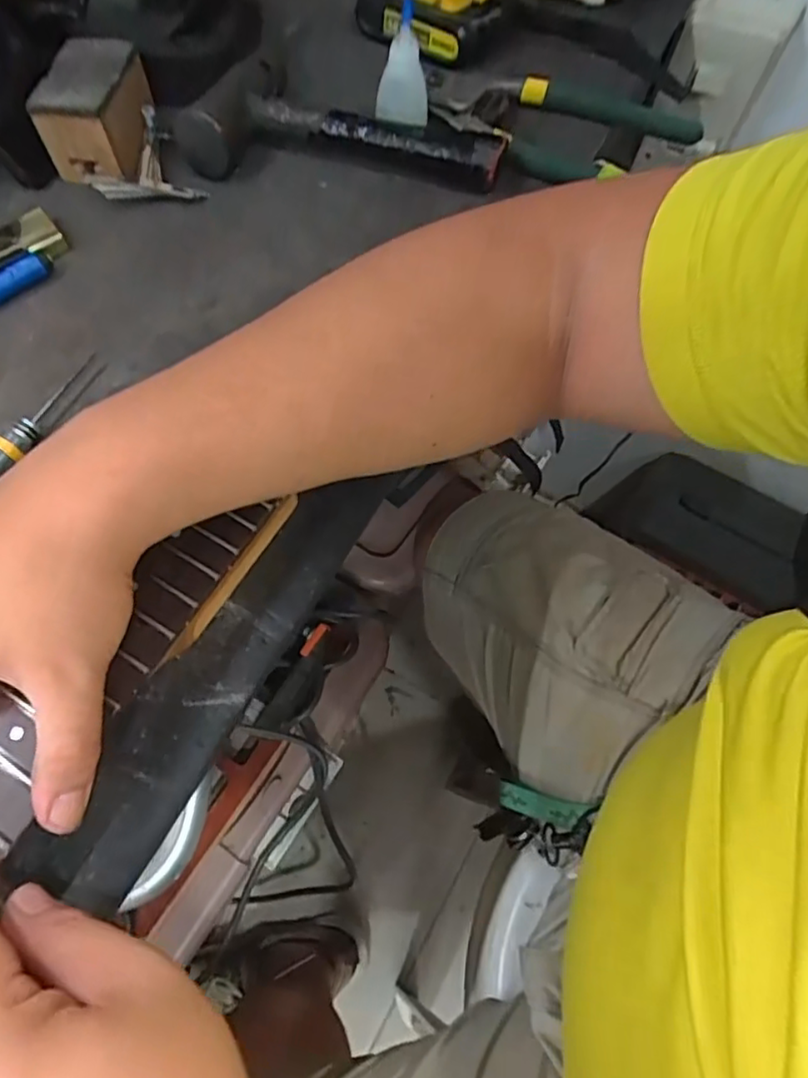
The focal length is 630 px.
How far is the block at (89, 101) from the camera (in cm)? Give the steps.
Edge pixels: (82, 37), (82, 183)
True size across the line of sight ~ 9.8 cm
Apparent size = 183 - 37 = 146 px
Depth = focal length * true size / apparent size = 630 * 9.8 / 146 = 42.3 cm
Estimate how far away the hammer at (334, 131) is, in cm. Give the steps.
Edge pixels: (155, 128), (507, 143)
True size across the line of sight ~ 24.1 cm
Apparent size = sqrt((507 - 155)**2 + (143 - 128)**2) = 352 px
Depth = focal length * true size / apparent size = 630 * 24.1 / 352 = 43.1 cm
